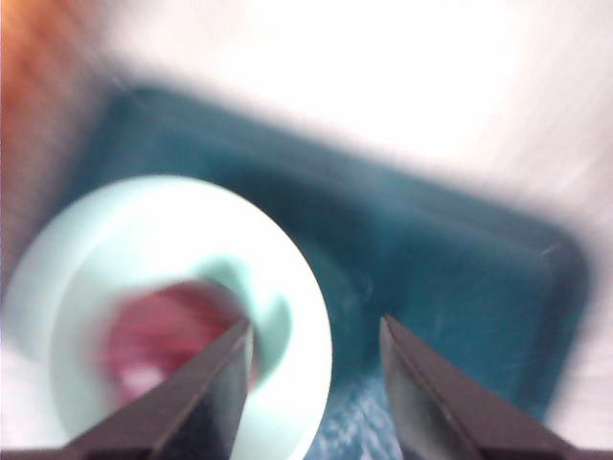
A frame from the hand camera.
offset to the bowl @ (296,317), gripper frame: Left by 0.008 m, then down by 0.030 m, then forward by 0.054 m
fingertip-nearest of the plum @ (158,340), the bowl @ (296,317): The bowl
